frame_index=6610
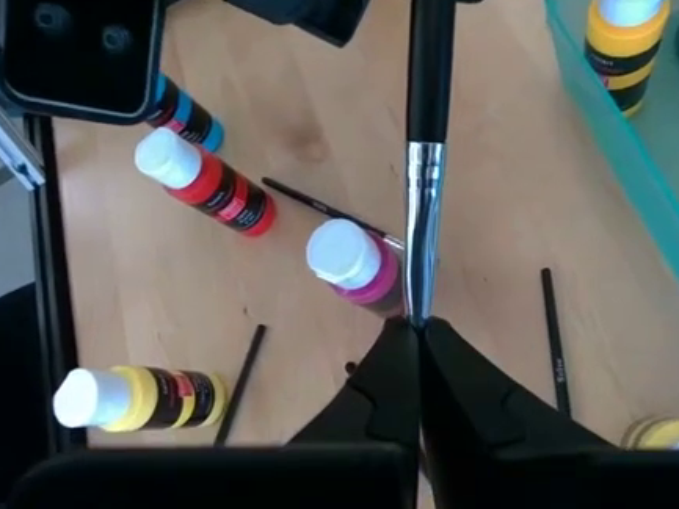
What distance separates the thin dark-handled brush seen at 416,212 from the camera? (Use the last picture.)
9.5 centimetres
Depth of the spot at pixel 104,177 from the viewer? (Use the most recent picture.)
42.9 centimetres
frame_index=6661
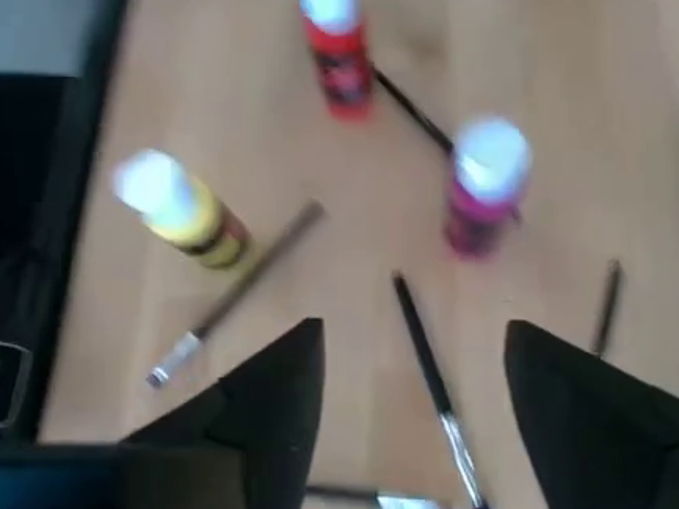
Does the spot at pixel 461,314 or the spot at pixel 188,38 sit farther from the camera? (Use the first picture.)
the spot at pixel 188,38
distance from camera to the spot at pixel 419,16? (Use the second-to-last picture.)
8.8 centimetres
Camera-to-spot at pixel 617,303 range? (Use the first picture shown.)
25.5 centimetres
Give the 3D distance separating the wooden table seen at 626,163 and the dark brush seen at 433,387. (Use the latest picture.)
17.7 centimetres
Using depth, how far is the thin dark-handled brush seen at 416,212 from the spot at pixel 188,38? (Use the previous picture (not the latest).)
40.9 centimetres
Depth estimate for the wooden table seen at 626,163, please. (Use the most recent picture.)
29.3 centimetres
